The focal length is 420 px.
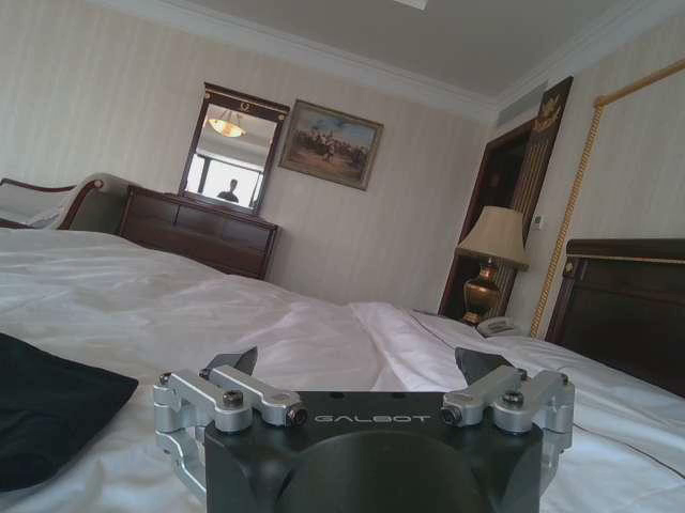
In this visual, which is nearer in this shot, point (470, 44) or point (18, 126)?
point (470, 44)

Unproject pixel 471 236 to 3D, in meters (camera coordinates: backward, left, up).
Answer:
(-2.525, -0.806, 0.139)

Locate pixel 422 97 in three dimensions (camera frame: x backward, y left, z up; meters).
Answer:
(-3.724, -0.753, 1.448)

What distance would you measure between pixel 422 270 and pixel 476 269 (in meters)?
0.475

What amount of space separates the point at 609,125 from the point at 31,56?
4306mm

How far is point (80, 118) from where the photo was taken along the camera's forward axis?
11.593ft

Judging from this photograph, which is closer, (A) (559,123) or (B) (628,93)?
(B) (628,93)

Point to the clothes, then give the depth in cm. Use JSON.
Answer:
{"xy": [49, 412], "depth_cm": 39.7}

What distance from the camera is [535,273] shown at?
7.910 feet

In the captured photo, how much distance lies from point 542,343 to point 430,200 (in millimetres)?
2239

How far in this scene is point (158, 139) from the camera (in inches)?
141.34

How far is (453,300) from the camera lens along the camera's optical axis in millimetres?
3707

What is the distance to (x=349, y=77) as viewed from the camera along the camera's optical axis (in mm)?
3670

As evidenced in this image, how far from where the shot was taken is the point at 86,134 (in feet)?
11.629

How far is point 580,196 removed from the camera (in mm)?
2190

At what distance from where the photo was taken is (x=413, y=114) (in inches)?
146.94

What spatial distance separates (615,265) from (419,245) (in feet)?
6.889

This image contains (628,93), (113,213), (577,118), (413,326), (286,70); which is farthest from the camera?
(286,70)
